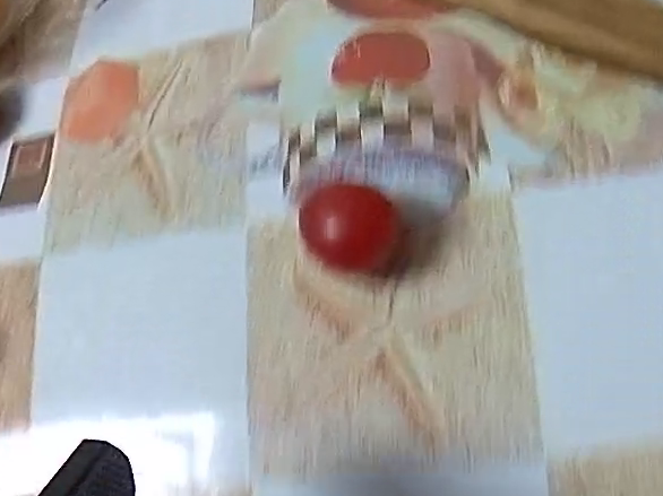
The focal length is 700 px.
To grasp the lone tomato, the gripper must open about 24 millimetres.
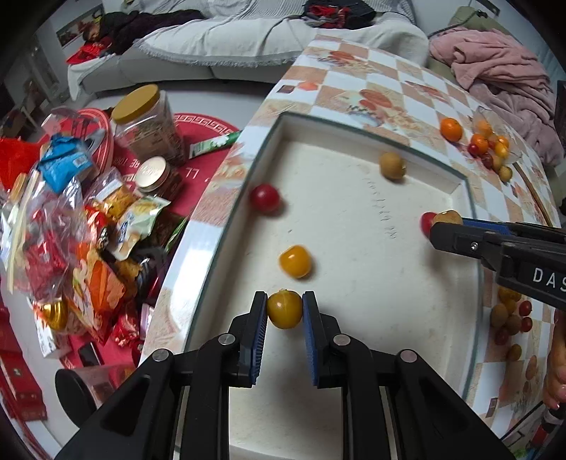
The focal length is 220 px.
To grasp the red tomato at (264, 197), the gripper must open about 23 millimetres.
